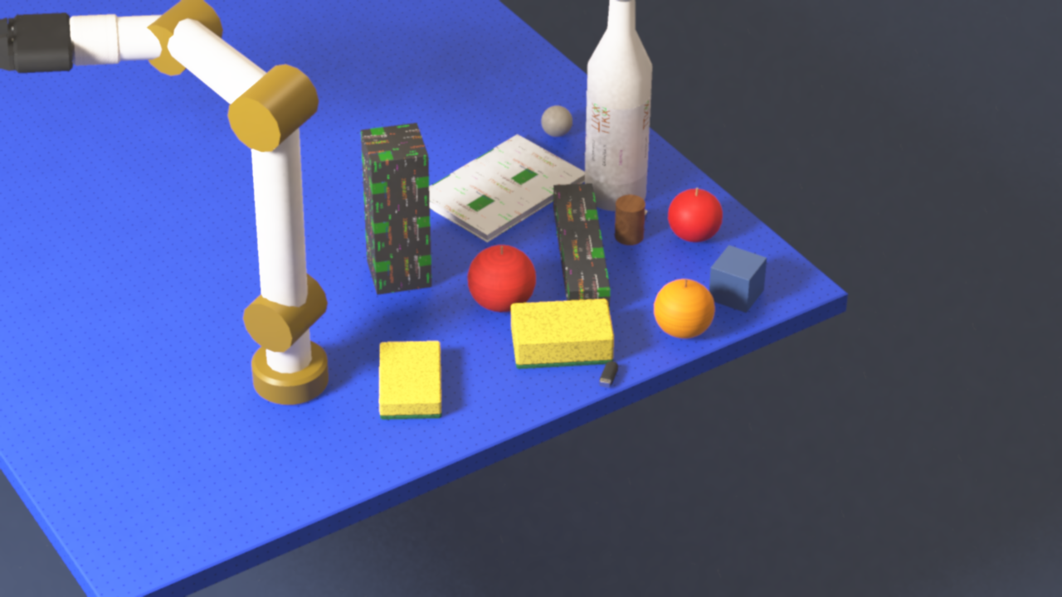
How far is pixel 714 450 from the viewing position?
3.464m

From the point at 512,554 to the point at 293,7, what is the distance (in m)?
0.826

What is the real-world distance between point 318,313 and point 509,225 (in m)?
0.370

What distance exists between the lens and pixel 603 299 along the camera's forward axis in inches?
104.19

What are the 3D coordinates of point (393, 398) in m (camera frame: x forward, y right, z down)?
(2.532, -0.149, 0.109)

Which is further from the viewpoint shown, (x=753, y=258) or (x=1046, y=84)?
(x=1046, y=84)

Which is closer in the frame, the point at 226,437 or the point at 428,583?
the point at 226,437

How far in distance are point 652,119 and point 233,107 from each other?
1.878 m

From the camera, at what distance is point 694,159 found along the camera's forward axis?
159.15 inches

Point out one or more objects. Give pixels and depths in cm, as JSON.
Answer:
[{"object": "block", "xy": [738, 279], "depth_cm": 266.8}, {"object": "ball", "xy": [557, 121], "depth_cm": 293.7}]

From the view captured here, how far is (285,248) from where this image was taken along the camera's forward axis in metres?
2.441

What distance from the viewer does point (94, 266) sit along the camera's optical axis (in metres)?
2.751

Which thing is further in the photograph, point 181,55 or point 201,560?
point 181,55

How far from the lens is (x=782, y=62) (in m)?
4.283

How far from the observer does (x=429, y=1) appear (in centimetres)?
321.7

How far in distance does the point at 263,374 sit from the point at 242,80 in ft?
1.140

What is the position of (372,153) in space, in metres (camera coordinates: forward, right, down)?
(2.605, -0.178, -0.162)

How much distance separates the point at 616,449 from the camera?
3464mm
